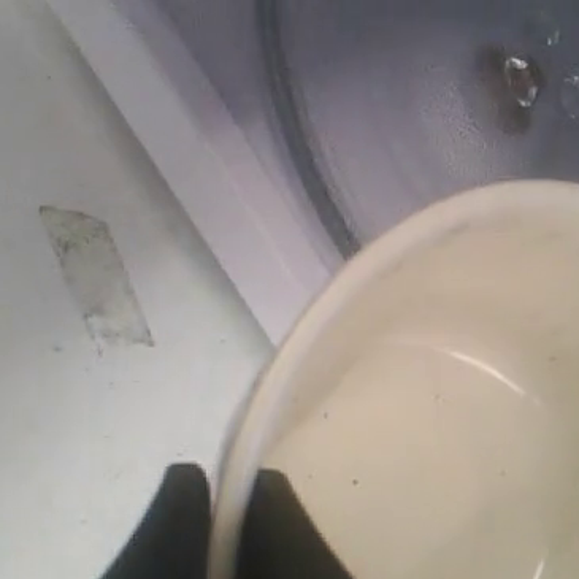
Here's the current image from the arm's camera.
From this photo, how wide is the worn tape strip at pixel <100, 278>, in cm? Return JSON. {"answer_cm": 1.9}
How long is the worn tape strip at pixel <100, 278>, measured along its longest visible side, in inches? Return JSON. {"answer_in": 1.9}
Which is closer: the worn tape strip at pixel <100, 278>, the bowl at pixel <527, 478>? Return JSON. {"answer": "bowl"}
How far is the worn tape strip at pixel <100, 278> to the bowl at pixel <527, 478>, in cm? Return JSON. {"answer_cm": 14.8}
